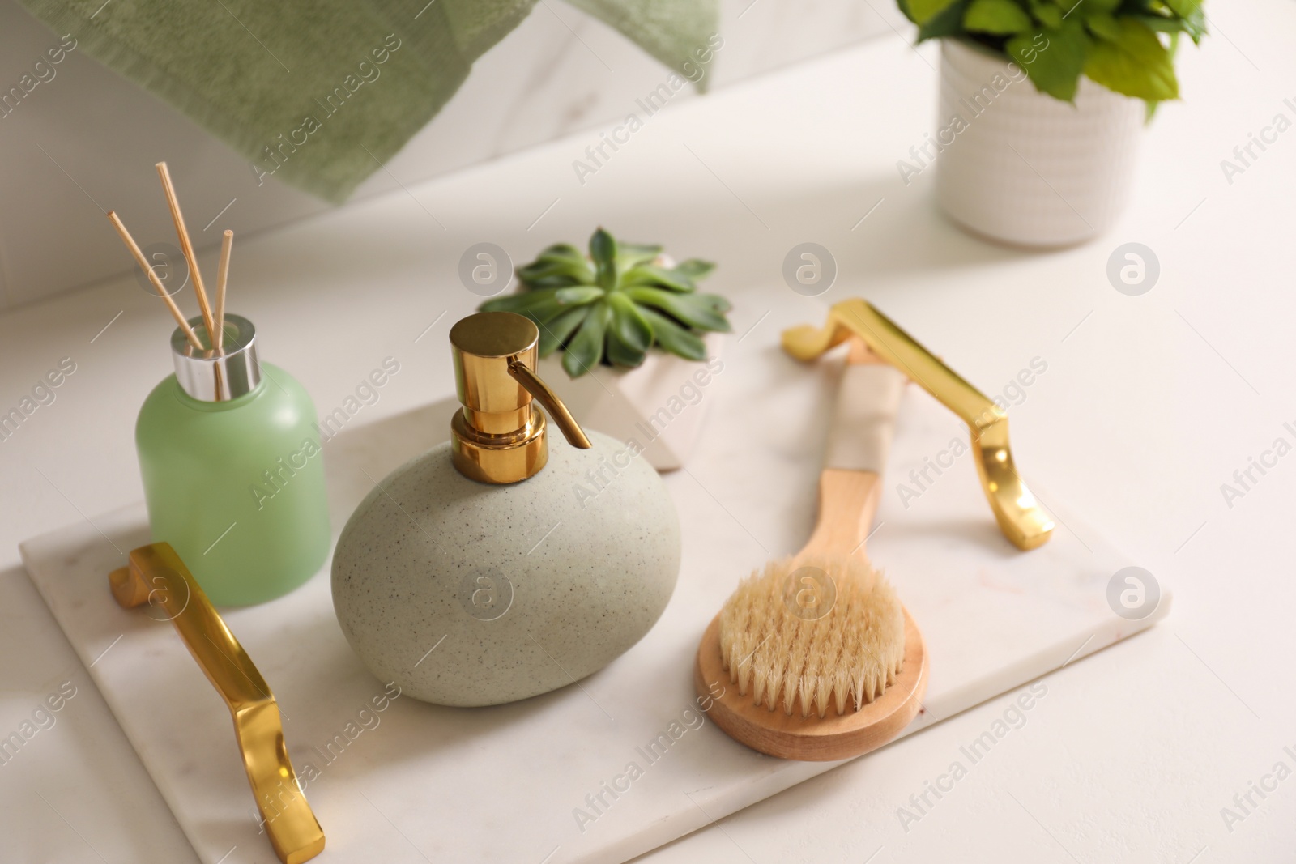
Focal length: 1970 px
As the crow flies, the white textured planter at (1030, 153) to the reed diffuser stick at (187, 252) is 43.2 centimetres.
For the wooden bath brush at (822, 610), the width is 6.5 centimetres.
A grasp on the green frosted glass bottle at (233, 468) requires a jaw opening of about 6.5 centimetres.
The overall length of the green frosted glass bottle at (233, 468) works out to 10.6 centimetres.
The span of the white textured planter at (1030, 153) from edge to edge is 10.0 centimetres.
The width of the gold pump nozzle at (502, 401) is 3.3 centimetres.
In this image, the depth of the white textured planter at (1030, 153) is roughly 94.0 centimetres.
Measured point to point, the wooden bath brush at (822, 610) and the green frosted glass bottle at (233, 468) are 21.8 centimetres apart.
